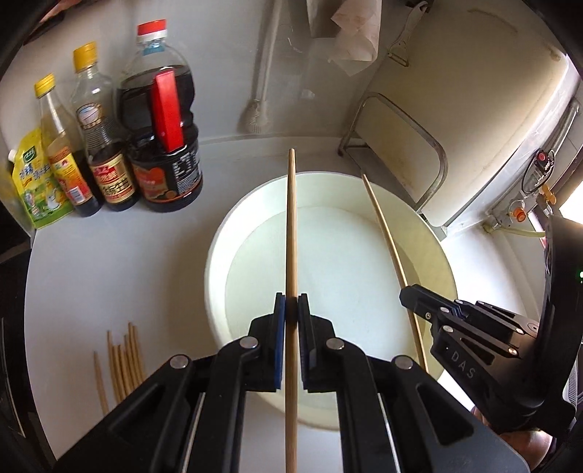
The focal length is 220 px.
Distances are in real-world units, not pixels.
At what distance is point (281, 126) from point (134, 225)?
0.293 m

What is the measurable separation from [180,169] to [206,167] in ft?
0.390

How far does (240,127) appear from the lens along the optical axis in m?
0.336

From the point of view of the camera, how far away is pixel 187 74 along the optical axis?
173 mm

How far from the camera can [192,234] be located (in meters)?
0.285

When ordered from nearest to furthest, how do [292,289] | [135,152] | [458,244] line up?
[292,289] → [135,152] → [458,244]

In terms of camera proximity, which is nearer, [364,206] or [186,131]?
[186,131]

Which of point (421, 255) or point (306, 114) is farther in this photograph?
point (306, 114)

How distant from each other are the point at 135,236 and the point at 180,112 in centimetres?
18.1

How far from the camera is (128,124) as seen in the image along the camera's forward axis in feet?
0.567

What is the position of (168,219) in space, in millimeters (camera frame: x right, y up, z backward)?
(-177, 35, -289)

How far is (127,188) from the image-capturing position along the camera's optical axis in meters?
0.255

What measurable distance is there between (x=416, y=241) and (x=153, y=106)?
37.3 centimetres

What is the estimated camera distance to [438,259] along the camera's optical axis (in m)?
0.257

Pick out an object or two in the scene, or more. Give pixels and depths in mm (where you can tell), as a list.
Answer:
- yellow pouch [36, 182]
- wooden chopstick [292, 226]: 150 mm
- large white basin [434, 251]: 262 mm
- brush [259, 113]: 308 mm
- metal rack [419, 130]: 250 mm
- white appliance [510, 127]

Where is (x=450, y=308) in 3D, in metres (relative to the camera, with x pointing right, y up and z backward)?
(0.118, -0.048, -0.129)

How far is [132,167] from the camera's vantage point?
0.245m

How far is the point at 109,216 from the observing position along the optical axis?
0.879ft
